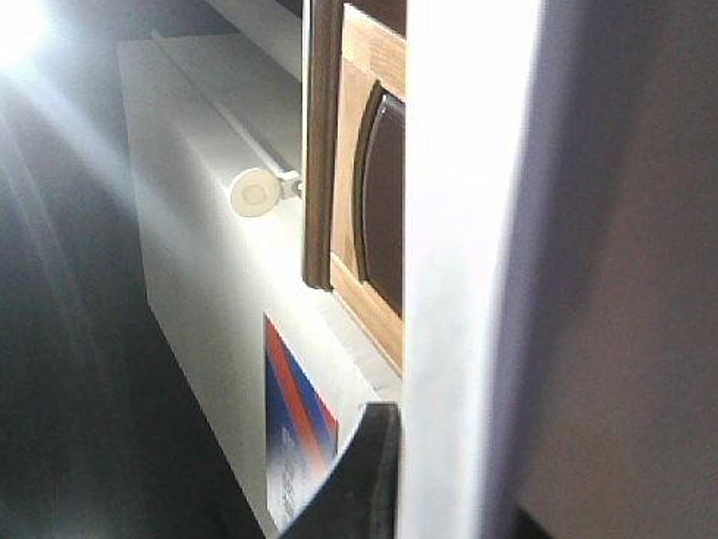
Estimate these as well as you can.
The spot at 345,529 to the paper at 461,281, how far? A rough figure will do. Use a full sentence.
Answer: Measured point to point, the spot at 345,529 and the paper at 461,281 are 3 centimetres apart.
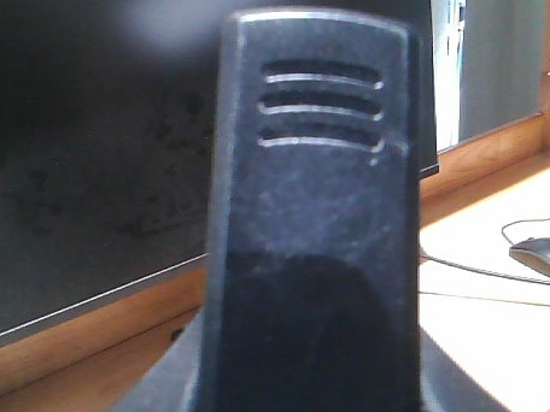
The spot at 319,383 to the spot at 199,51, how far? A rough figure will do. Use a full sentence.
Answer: Measured point to point, the spot at 319,383 and the spot at 199,51 are 50 centimetres apart.
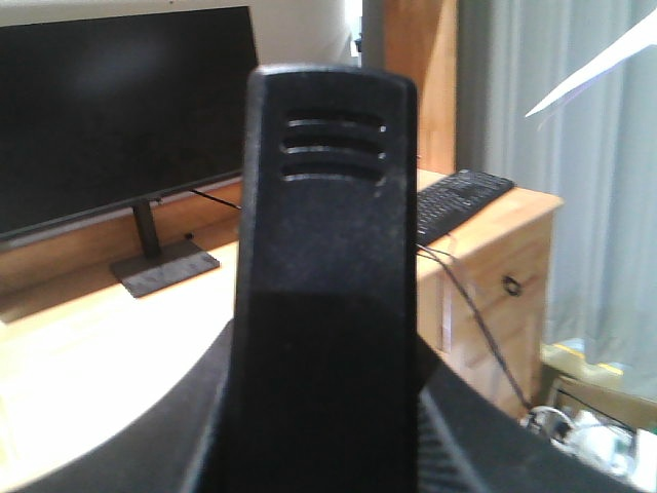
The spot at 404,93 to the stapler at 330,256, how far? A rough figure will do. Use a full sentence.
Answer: Measured point to point, the spot at 404,93 and the stapler at 330,256 are 3 centimetres apart.
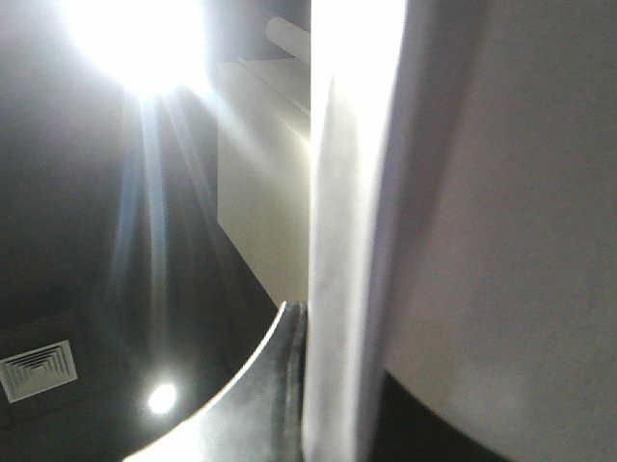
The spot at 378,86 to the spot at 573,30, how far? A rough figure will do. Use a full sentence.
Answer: Measured point to point, the spot at 378,86 and the spot at 573,30 are 10 centimetres apart.
